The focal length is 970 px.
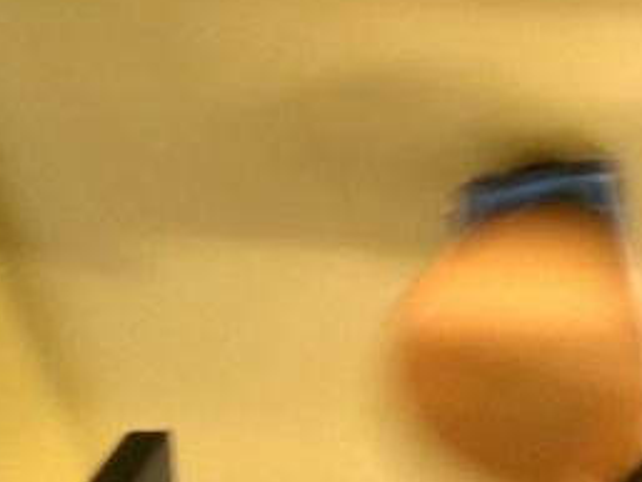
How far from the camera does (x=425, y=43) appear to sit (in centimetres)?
17.7

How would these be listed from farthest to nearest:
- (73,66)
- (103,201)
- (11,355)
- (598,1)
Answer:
(11,355), (103,201), (73,66), (598,1)

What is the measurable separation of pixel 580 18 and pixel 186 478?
194mm

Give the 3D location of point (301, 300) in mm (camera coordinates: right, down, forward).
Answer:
(-4, 14, 236)

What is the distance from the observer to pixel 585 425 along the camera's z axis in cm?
14.5

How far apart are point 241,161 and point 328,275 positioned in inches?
1.52

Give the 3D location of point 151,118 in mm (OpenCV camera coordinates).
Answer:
(-34, -25, 200)

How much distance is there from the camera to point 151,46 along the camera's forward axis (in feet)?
0.612

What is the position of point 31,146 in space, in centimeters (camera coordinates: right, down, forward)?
(-6.0, -2.0, 21.0)

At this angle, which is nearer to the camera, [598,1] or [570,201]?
[598,1]

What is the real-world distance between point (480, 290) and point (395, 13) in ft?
0.182

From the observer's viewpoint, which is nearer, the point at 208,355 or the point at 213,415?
the point at 208,355

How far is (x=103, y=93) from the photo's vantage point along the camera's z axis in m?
0.196

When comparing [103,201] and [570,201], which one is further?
[103,201]

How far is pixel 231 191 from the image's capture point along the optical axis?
212 mm

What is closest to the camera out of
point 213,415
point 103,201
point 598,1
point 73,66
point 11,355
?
point 598,1

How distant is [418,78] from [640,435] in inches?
3.06

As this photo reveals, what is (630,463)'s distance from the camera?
5.58 inches

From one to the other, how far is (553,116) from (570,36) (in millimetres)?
19

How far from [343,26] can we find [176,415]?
0.464 feet

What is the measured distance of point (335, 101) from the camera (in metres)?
0.190

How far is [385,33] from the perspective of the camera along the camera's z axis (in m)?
0.177

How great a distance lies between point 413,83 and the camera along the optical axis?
0.185 meters
